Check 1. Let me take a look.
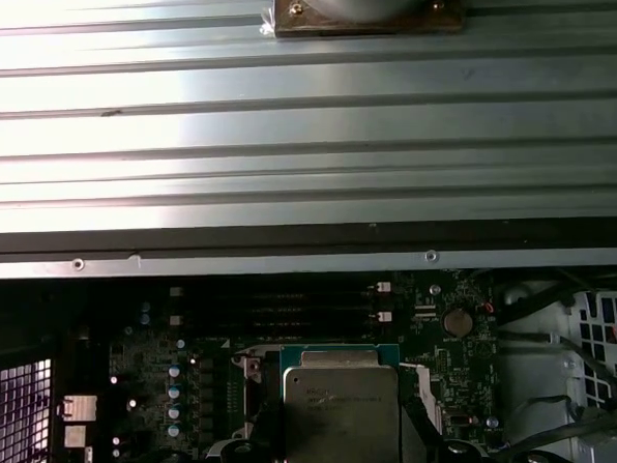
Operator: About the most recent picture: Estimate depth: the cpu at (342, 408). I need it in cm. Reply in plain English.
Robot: Looking through the camera, the cpu at (342, 408) is about 14 centimeters away.
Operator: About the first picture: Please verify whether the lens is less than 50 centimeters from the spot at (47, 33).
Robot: yep
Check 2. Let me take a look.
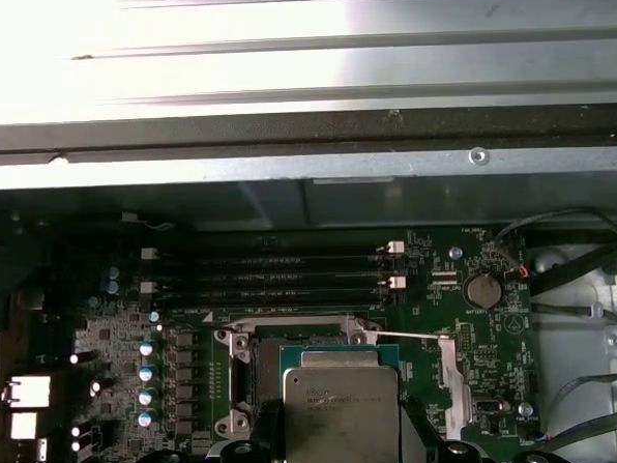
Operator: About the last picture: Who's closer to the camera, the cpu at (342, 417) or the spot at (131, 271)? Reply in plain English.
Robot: Checking the cpu at (342, 417) against the spot at (131, 271), the one with less depth is the cpu at (342, 417).
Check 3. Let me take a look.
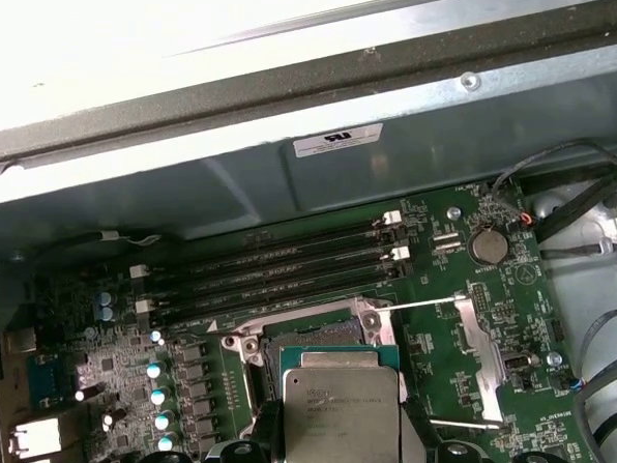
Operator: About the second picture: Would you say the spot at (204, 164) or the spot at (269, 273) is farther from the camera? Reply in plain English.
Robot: Of the spot at (204, 164) and the spot at (269, 273), the one with the larger depth is the spot at (269, 273).
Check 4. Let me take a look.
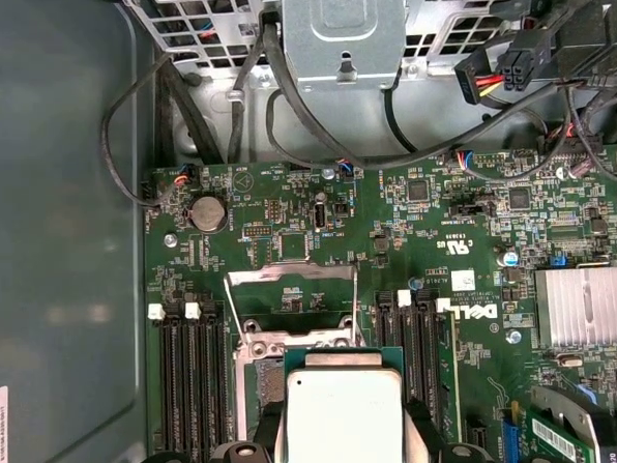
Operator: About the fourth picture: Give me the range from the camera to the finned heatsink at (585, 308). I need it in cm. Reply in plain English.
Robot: The finned heatsink at (585, 308) is at a depth of 22 centimeters.
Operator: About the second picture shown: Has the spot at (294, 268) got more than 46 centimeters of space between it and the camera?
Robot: nope
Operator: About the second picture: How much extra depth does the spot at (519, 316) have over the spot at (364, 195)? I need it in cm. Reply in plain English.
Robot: Depth-wise, the spot at (519, 316) exceeds the spot at (364, 195) by 7 centimeters.
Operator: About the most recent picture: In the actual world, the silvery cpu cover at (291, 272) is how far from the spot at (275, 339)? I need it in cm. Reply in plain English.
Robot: The distance separating the silvery cpu cover at (291, 272) and the spot at (275, 339) is roughly 4 centimeters.
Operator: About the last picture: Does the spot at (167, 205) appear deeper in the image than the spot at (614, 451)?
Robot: yep
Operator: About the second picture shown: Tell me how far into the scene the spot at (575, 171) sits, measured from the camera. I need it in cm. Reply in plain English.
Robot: The camera is separated from the spot at (575, 171) by 11 centimeters.
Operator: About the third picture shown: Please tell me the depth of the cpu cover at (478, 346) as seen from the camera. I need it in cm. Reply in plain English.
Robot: The distance from the camera to the cpu cover at (478, 346) is 23 centimeters.
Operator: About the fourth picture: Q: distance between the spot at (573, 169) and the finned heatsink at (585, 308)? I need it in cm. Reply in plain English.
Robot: Between the spot at (573, 169) and the finned heatsink at (585, 308), the distance is 8 centimeters.
